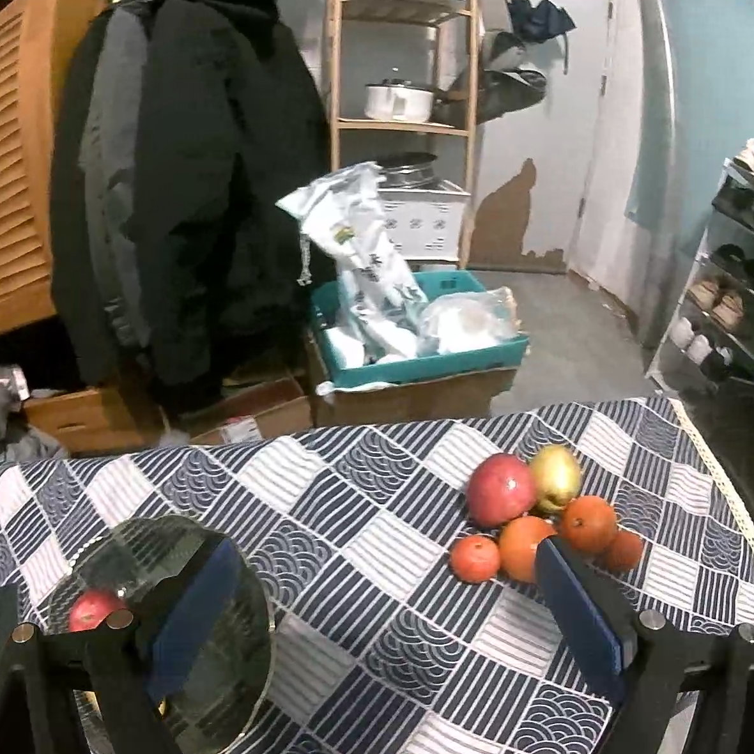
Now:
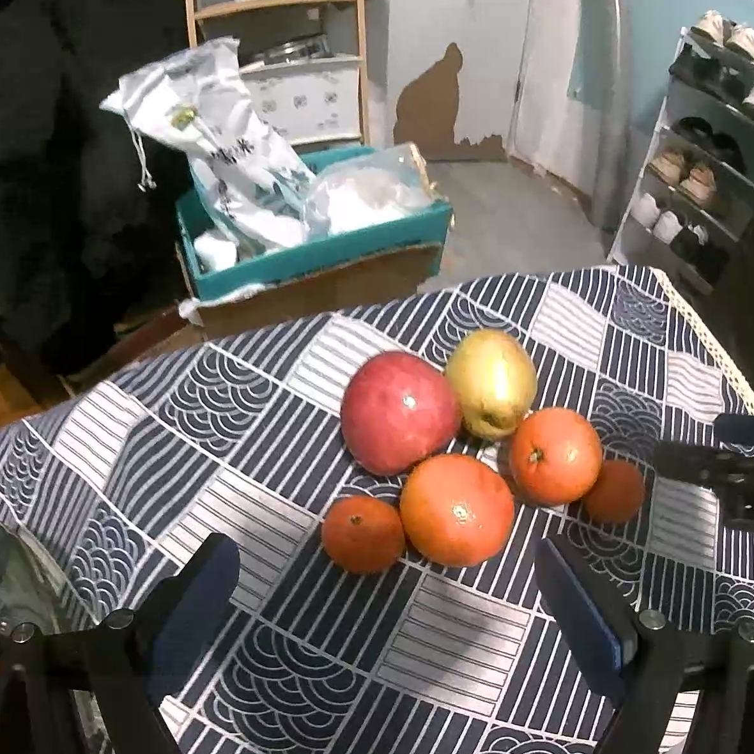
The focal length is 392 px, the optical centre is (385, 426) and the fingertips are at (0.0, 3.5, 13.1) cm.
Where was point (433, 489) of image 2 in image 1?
[521, 535]
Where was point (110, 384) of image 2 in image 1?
[292, 439]
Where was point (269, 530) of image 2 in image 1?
[413, 552]
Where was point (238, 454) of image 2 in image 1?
[392, 503]
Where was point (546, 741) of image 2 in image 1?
[575, 696]
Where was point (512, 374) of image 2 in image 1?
[569, 474]
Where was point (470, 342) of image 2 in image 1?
[544, 451]
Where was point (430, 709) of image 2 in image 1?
[504, 670]
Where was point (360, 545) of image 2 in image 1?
[478, 562]
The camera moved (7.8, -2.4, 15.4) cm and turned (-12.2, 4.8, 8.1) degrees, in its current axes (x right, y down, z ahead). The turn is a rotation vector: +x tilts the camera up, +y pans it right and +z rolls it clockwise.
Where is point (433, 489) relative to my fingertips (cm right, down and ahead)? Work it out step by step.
Match in image 1: (521, 535)
Lens distortion: too large to triangulate
Depth by eye ≈ 20.0 cm
Right of the camera = (x - centre x) × depth / focal length = (433 - 385) × 20.0 / 392 = 2.4 cm
Down from the camera = (y - centre y) × depth / focal length = (489 - 426) × 20.0 / 392 = 3.2 cm
From the fingertips = (right, down, depth) - fingertips = (2.4, 3.2, 20.0) - (0.0, 3.5, 13.1) = (2.4, -0.3, 6.9) cm
Is that point where the fingertips would close? no
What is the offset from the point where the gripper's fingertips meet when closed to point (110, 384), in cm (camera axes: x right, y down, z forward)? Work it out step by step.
Match in image 1: (292, 439)
Lens distortion: too large to triangulate
Depth by eye ≈ 25.8 cm
Right of the camera ≈ -22.1 cm
Down from the camera ≈ -3.3 cm
From the fingertips = (right, down, depth) - fingertips = (-22.1, -3.3, 25.8) - (0.0, 3.5, 13.1) = (-22.1, -6.8, 12.7) cm
Is that point where the fingertips would close? no
